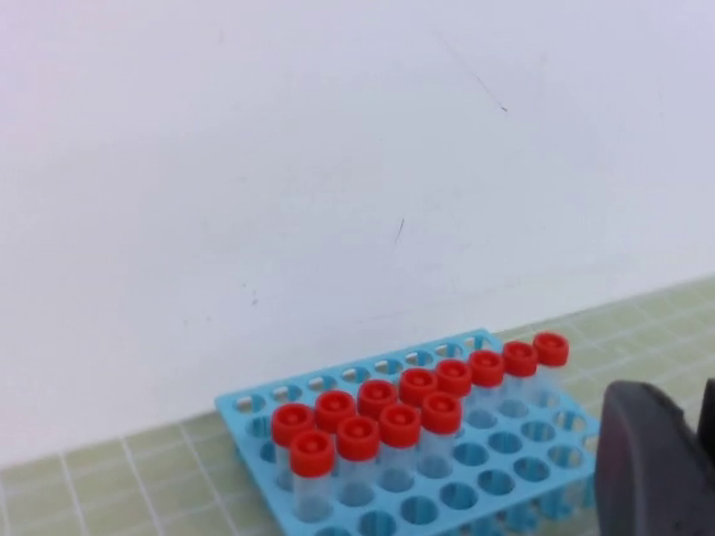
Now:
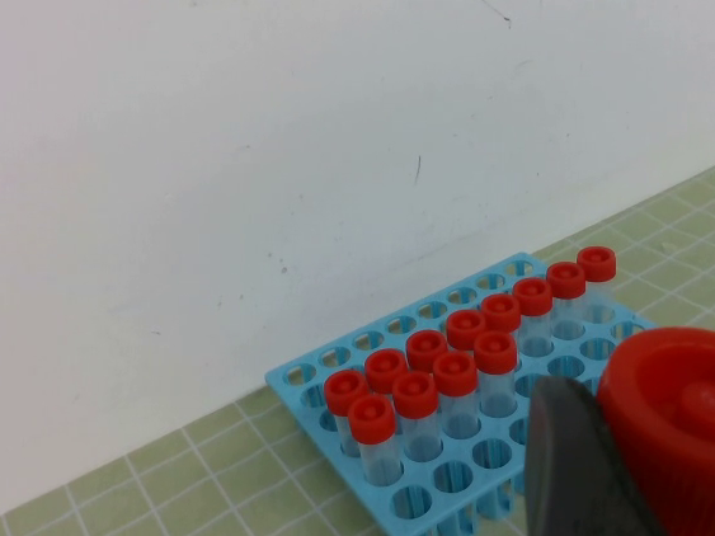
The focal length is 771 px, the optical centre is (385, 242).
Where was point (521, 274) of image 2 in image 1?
[478, 348]
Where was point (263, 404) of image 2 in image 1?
[207, 429]
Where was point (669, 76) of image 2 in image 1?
[648, 193]
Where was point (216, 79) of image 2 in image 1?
[231, 108]
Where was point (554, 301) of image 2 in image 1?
[505, 376]
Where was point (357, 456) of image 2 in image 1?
[290, 490]
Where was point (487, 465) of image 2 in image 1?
[412, 520]
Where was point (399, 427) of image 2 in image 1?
[336, 466]
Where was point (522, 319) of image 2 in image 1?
[472, 387]
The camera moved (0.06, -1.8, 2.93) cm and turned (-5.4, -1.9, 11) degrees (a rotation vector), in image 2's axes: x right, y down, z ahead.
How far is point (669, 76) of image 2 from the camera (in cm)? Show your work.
In image 1: (648, 193)
Lens distortion: small
Without the rotation = (648, 193) rotated by (5.4, 1.9, -11) degrees = (659, 65)
Disparity in y = 65 - 76 = -11 px
Pixels from centre = 65 - 242 = -177 px
Depth = (focal length · move down - pixels from centre · move ahead) / disparity = (771 · (-1.8) - (-177) · 2.93) / (-11) = (-1387.8 - (-518.61)) / (-11) = -869.19 / (-11) = 79.0 cm
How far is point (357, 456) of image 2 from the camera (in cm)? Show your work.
In image 1: (290, 490)
Lens distortion: small
Without the rotation = (290, 490) rotated by (5.4, 1.9, -11) degrees = (359, 422)
Disparity in y = 422 - 456 = -34 px
Pixels from centre = 422 - 242 = 180 px
Depth = (focal length · move down - pixels from centre · move ahead) / disparity = (771 · (-1.8) - 180 · 2.93) / (-34) = (-1387.8 - 527.4) / (-34) = -1915.2 / (-34) = 56.3 cm
